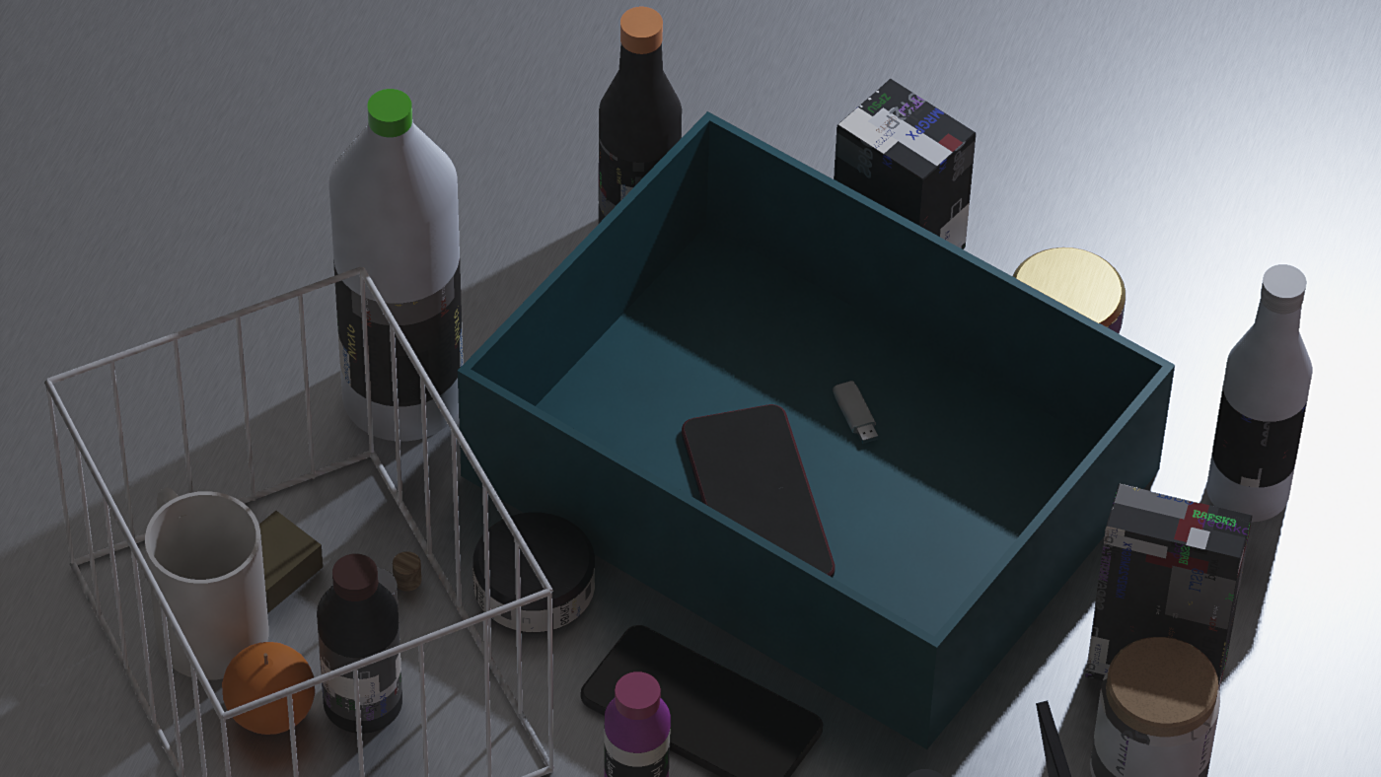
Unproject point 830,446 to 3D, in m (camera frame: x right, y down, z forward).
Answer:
(0.100, 0.041, 3.484)

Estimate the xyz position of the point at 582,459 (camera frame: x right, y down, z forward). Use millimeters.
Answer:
(-74, 49, 3349)

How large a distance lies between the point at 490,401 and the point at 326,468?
0.157 meters

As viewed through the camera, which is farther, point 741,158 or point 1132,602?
point 741,158

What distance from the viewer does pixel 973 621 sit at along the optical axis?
3272 millimetres

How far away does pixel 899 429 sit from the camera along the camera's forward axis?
3.495 meters

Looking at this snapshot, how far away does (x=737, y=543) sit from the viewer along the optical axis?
329.8 cm

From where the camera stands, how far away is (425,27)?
3737 millimetres

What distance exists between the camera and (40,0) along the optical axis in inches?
147.55

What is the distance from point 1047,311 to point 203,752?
0.684 metres

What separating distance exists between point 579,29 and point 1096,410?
547mm

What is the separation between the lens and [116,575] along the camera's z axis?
326.6 centimetres

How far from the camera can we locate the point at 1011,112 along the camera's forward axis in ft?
12.113

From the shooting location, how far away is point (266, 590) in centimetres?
336.7

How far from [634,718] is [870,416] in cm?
37.0

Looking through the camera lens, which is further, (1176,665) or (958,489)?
(958,489)
